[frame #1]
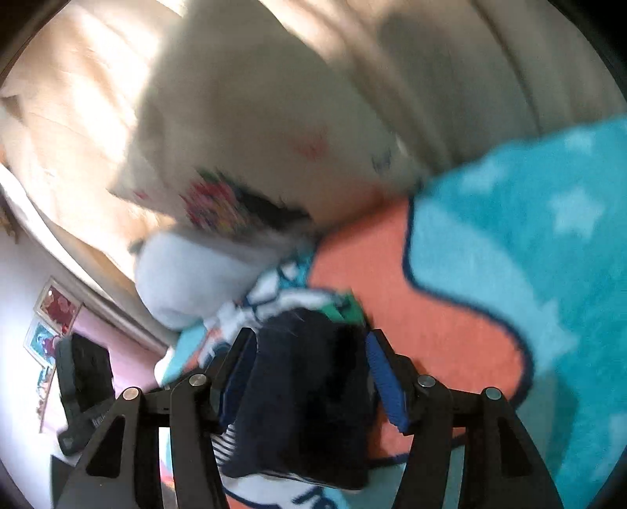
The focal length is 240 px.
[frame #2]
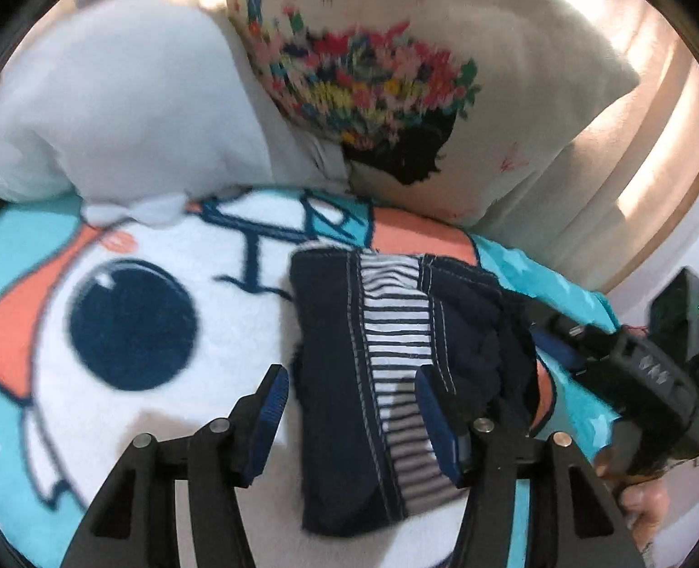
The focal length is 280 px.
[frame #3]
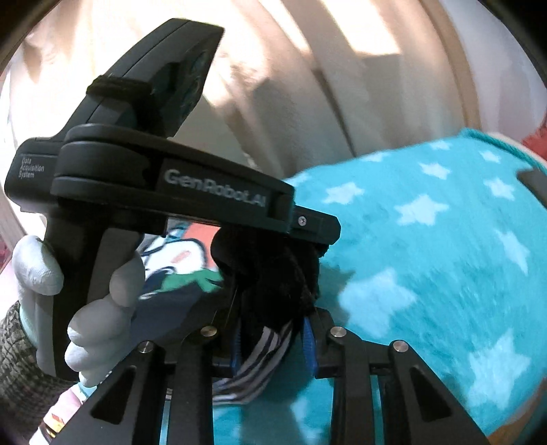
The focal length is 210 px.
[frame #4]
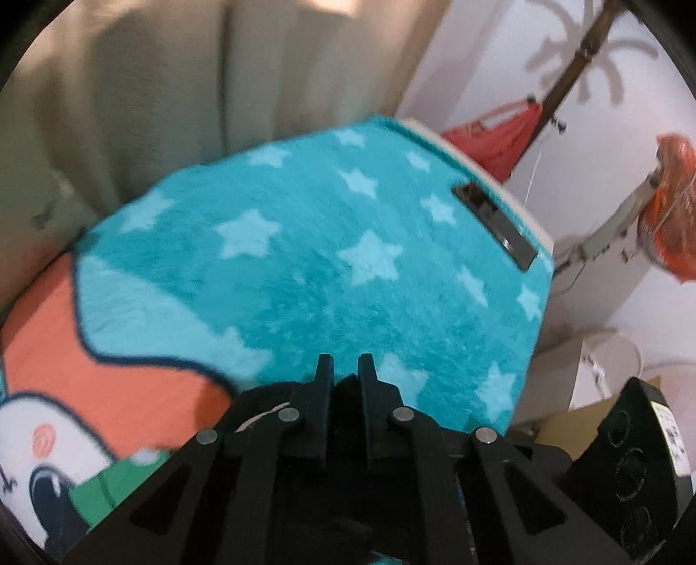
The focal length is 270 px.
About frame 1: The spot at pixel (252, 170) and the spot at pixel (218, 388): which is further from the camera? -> The spot at pixel (252, 170)
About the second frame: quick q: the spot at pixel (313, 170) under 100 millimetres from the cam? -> No
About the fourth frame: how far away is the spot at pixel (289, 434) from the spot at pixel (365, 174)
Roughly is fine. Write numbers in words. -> Two hundred ninety-five millimetres
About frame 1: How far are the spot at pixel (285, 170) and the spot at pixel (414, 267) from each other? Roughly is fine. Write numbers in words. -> One hundred forty-five millimetres
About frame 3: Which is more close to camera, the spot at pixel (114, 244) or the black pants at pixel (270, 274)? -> The spot at pixel (114, 244)
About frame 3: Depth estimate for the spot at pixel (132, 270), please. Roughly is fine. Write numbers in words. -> Eighty-four millimetres
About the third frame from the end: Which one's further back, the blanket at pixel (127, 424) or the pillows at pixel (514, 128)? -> The pillows
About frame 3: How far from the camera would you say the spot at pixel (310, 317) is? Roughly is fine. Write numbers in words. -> Ninety-four millimetres
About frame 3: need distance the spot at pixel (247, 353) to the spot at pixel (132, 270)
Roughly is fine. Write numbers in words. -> Seventy-three millimetres
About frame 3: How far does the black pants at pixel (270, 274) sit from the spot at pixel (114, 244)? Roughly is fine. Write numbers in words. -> Eighty-one millimetres
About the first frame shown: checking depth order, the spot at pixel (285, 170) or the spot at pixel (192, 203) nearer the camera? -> The spot at pixel (285, 170)
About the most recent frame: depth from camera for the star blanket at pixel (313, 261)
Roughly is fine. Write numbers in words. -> Two hundred eighteen millimetres
